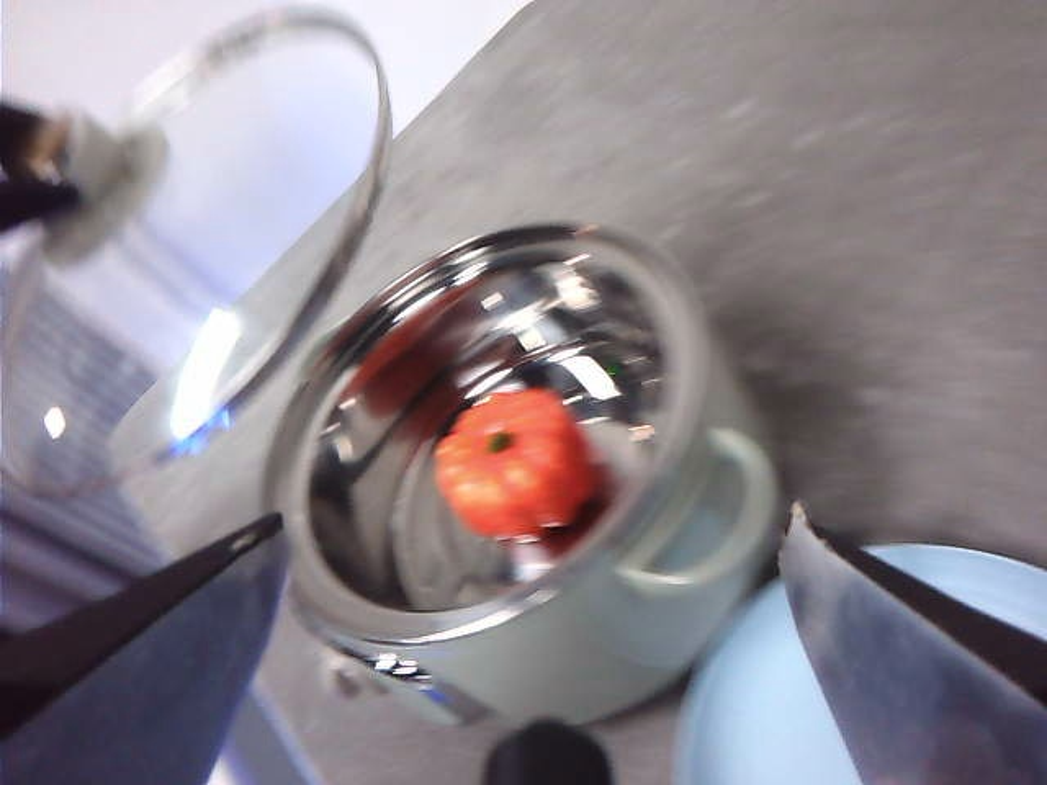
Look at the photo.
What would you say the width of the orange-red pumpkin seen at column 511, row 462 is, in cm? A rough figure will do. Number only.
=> 7
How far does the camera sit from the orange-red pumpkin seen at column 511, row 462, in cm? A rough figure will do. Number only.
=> 36
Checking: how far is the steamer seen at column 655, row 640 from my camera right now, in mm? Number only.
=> 316
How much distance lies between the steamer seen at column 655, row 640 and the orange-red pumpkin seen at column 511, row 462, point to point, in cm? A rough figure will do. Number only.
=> 10
